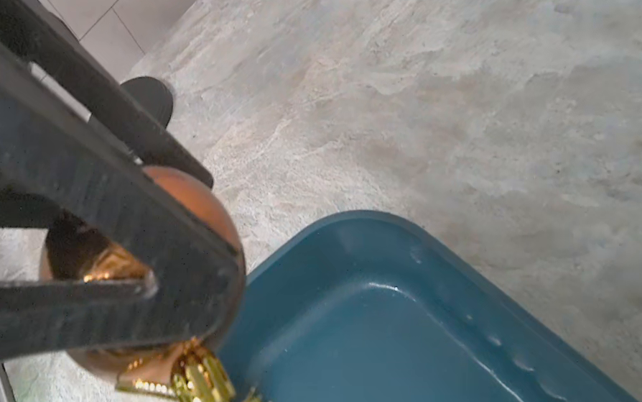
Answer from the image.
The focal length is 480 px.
1. Verify: pixel (100,316) has smaller depth from the camera than pixel (619,195). True or false?
true
2. Does the camera see pixel (11,83) at a greater distance than pixel (360,201)? True or false?
false
3. Estimate how far from the lens pixel (632,294) is. Report lengths in millimetres. A rough figure will do.
329
4. Which of these two is further from the camera: pixel (479,256), pixel (233,124)?
pixel (233,124)
5. Please give distance of pixel (632,294) from pixel (233,124). Report lengths in millimetres. A rough figure will do.
309
6. Quick check: how far is pixel (11,83) from pixel (619,195) in millimetres? A rough figure will do.
361
